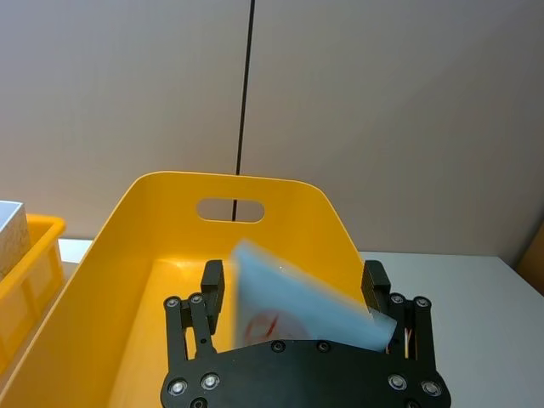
[request] distance from camera to the red-lettered tube seen at column 297, row 310?
[reply] 0.140 m.
[request] distance from camera to pixel column 242, row 94?
[reply] 0.368 m.
[request] distance from camera to pixel column 457, row 30?
[reply] 0.355 m.
[request] distance from camera to pixel column 336, row 323?
[reply] 0.132 m.
[request] distance from camera to pixel column 268, row 98?
[reply] 0.372 m.
[request] distance from camera to pixel column 431, row 172?
[reply] 0.437 m.
[request] What's the camera's distance to pixel column 201, row 367?
[reply] 0.112 m.
[request] How far from the camera would you say pixel column 301, row 163 is?
[reply] 0.414 m.
